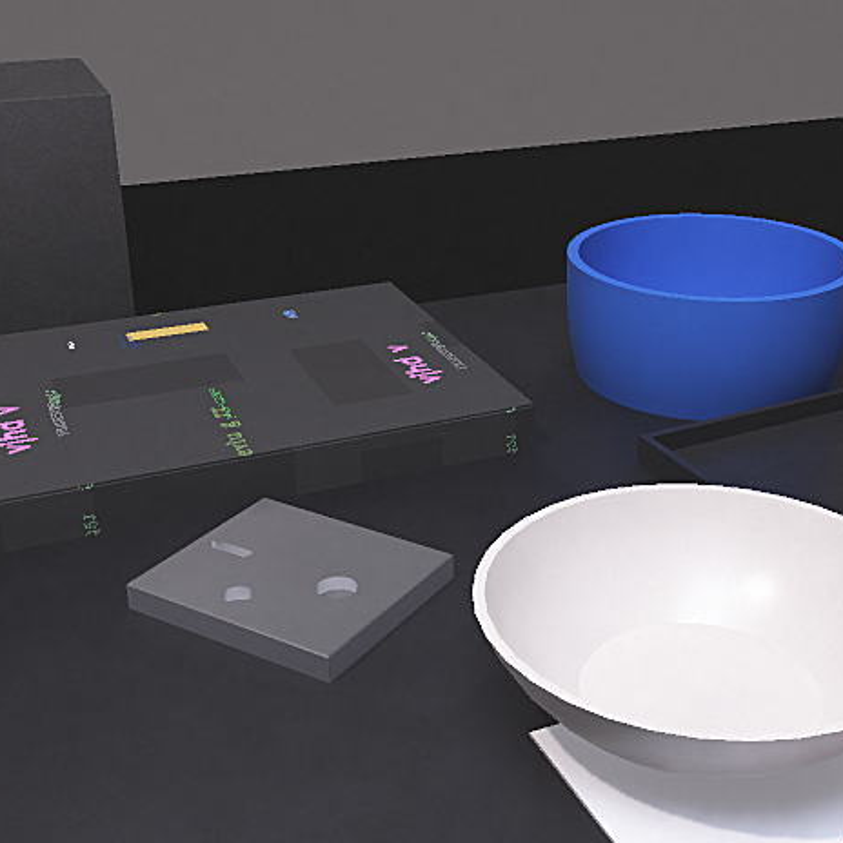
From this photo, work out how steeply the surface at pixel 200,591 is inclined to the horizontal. 0°.
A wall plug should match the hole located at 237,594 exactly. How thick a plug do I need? 0.9 centimeters.
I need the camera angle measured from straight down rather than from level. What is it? 65°.
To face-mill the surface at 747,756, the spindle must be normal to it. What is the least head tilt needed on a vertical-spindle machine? 62°.
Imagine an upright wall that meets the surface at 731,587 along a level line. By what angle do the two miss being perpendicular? 43°.
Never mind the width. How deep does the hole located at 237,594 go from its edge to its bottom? 0.5 centimeters.
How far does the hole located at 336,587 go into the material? 0.4 centimeters.
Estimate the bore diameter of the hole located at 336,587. 1.2 centimeters.
